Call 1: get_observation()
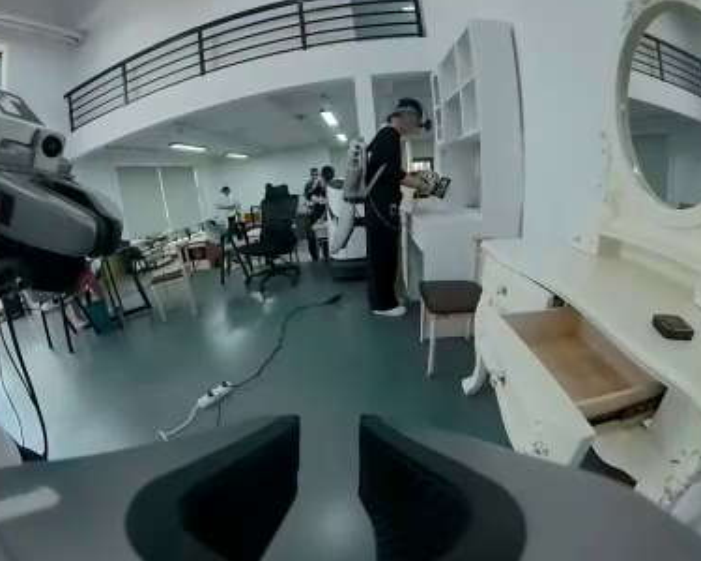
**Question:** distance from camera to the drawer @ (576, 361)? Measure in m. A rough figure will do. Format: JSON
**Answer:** {"result_m": 0.6}

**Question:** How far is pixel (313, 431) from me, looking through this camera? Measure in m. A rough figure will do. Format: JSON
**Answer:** {"result_m": 1.2}

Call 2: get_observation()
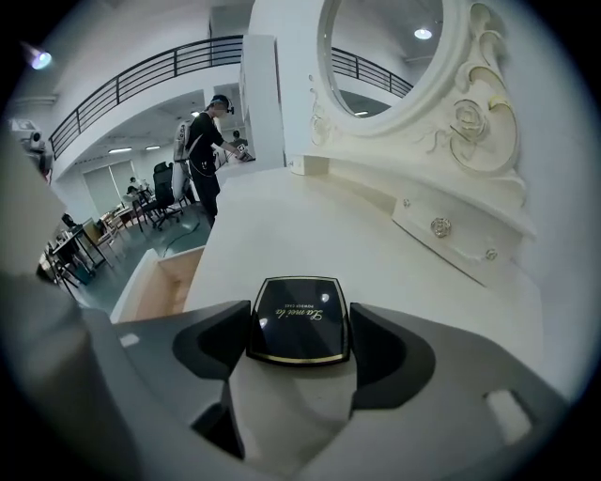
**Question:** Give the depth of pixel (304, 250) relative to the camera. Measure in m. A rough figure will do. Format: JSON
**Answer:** {"result_m": 0.2}

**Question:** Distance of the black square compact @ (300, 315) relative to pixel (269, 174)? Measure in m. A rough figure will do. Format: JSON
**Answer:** {"result_m": 0.7}

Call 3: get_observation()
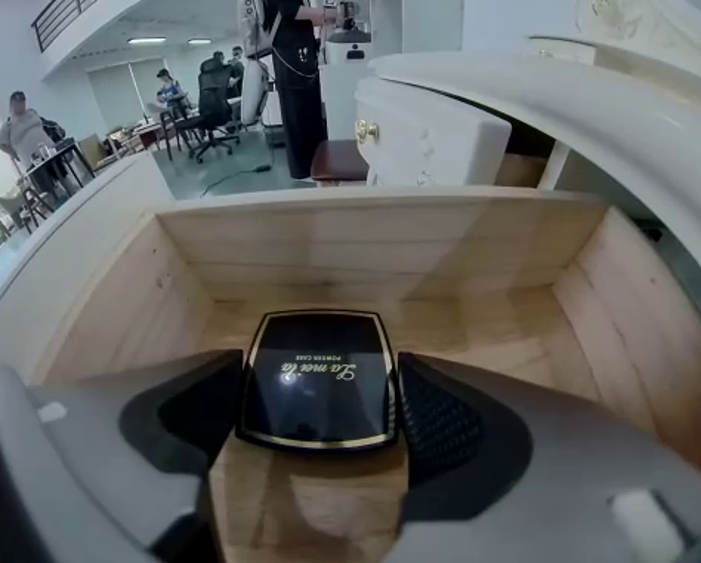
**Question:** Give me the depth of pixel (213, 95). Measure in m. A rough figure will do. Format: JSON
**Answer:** {"result_m": 1.5}

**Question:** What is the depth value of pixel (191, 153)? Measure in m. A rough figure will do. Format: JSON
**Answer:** {"result_m": 1.9}

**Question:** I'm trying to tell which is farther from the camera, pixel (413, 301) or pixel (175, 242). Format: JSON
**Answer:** {"result": "pixel (413, 301)"}

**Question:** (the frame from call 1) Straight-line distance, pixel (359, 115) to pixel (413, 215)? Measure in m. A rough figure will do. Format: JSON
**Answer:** {"result_m": 2.0}

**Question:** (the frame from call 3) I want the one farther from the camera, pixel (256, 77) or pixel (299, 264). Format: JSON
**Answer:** {"result": "pixel (256, 77)"}

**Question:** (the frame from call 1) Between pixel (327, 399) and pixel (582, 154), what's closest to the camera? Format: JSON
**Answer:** {"result": "pixel (582, 154)"}

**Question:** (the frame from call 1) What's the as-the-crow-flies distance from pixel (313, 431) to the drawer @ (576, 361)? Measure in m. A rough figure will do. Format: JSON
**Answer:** {"result_m": 1.1}

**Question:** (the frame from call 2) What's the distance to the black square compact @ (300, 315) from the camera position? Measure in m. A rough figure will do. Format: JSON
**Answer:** {"result_m": 0.1}

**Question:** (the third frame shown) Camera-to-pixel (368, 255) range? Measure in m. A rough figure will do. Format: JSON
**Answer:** {"result_m": 0.1}

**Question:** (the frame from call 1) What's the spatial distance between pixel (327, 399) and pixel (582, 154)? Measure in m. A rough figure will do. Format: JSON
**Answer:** {"result_m": 1.6}

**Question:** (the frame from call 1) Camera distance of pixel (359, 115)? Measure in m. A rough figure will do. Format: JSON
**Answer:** {"result_m": 3.2}

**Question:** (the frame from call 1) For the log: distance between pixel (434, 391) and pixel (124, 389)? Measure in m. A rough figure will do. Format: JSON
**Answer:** {"result_m": 1.9}

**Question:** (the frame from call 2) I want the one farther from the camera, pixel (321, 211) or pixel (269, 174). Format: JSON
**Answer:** {"result": "pixel (269, 174)"}

